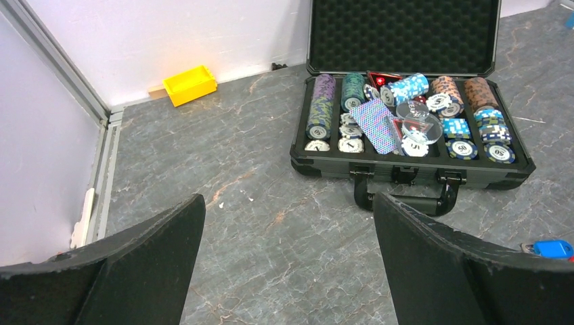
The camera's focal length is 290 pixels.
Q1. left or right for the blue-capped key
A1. right

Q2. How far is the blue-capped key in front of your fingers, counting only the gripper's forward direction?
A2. 2.6 in

